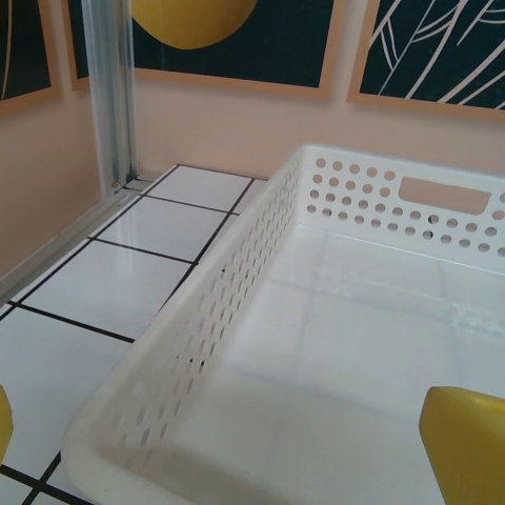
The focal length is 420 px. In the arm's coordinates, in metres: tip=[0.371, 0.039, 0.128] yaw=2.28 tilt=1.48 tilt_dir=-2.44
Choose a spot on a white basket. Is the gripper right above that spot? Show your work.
White basket: pixel (165, 433)
Spot straight below the gripper: below the image
Offset right in the image: about -0.018 m
Offset up in the image: about 0.064 m
Image right, in the arm's axes = (cos(yaw), sin(yaw)) = (cos(2.28), sin(2.28)) = (-0.651, 0.759)
Image up, in the arm's axes = (-sin(yaw), cos(yaw)) = (-0.759, -0.651)
Move = offset right * image right + offset up * image up = -0.018 * (-0.651, 0.759) + 0.064 * (-0.759, -0.651) = (-0.037, -0.055) m
Target = tip + move = (0.371, 0.039) + (-0.037, -0.055) = (0.334, -0.016) m
Length of the move = sqrt((-0.037)^2 + (-0.055)^2) = 0.066 m
Lined up (within 0.02 m)? 0.066 >= 0.02, so no
